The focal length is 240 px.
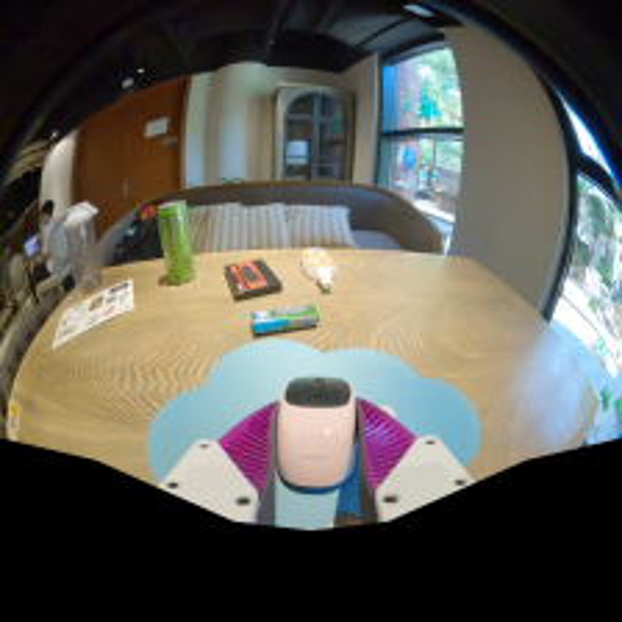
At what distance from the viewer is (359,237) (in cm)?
121.5

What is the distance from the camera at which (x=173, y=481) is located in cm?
6.1

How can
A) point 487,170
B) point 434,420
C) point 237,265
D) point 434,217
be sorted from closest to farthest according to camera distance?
point 434,420, point 237,265, point 487,170, point 434,217

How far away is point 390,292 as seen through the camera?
0.409 m

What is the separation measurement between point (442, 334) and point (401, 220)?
1.100m

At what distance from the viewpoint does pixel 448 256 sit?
61.8 cm

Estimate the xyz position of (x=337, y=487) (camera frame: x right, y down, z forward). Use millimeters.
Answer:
(20, 134, 147)

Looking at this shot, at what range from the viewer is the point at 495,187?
803 millimetres

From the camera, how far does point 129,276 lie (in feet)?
1.461

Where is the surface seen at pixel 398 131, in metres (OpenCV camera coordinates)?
(0.768, -1.577, 1.600)

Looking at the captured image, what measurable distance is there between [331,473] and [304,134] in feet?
8.871

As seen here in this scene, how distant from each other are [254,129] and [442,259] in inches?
105.71

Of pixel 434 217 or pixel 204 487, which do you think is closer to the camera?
pixel 204 487

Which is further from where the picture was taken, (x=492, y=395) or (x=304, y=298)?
(x=304, y=298)

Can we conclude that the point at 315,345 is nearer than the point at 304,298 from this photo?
Yes

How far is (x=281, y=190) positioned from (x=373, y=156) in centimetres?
121.6

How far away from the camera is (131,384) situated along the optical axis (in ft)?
0.698

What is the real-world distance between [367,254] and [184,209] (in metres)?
0.418

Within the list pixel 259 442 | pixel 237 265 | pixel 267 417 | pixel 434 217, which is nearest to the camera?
pixel 259 442

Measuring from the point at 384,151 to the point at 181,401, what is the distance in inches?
96.21

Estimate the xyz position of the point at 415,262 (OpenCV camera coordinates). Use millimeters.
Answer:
(253, -118, 549)

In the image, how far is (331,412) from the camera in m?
0.134

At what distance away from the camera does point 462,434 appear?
0.578 feet
